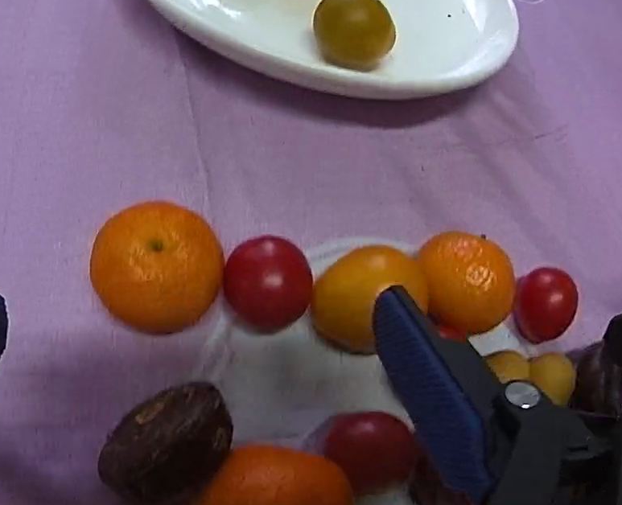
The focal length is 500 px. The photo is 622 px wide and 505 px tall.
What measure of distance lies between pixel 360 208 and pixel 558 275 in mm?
93

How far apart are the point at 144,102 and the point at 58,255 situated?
0.267ft

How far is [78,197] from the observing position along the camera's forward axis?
17.6 cm

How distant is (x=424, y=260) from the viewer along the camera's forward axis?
0.584ft

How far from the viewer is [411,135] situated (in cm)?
23.8

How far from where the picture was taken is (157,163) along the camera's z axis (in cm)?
19.2

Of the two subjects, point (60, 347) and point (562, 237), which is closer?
point (60, 347)

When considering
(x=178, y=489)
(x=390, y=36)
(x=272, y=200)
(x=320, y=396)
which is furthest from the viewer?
(x=390, y=36)

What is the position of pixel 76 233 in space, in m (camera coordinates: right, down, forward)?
(-0.086, -0.005, 0.170)

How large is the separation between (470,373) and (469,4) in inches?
11.24

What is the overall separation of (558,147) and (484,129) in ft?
0.18

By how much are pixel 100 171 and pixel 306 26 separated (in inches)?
5.47

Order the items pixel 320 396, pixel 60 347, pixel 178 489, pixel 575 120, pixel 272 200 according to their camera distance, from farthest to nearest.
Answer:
pixel 575 120, pixel 272 200, pixel 320 396, pixel 60 347, pixel 178 489

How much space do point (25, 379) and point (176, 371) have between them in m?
0.05

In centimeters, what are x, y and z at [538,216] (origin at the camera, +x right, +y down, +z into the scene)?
(12.0, -1.3, 23.9)

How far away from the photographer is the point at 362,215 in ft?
0.69

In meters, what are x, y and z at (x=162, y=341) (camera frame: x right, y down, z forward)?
(-0.050, 0.032, 0.164)

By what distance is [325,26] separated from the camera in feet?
0.71

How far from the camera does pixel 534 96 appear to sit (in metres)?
0.28

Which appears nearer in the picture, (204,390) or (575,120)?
(204,390)

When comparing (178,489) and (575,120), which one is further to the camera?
(575,120)

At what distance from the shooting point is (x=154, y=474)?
0.12 meters

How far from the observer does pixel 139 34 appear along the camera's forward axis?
21.9 centimetres
